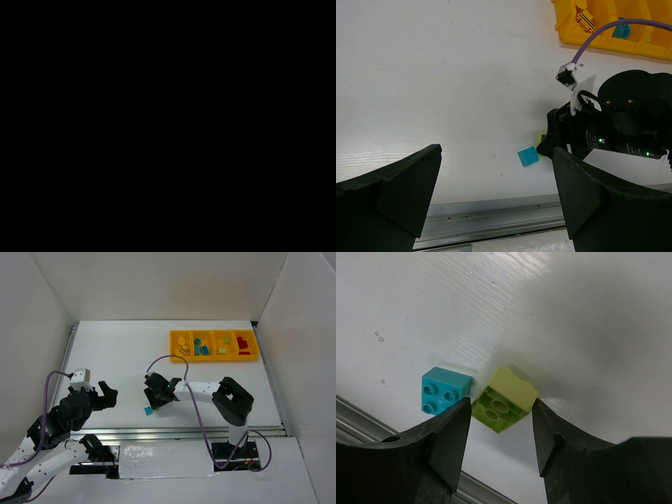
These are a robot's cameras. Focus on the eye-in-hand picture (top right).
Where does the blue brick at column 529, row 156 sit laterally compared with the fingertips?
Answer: Right by 5.4 cm
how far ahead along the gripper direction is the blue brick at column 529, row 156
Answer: 13.3 cm
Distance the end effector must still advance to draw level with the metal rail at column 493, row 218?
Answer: 3.1 cm
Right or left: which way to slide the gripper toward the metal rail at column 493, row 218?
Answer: Left
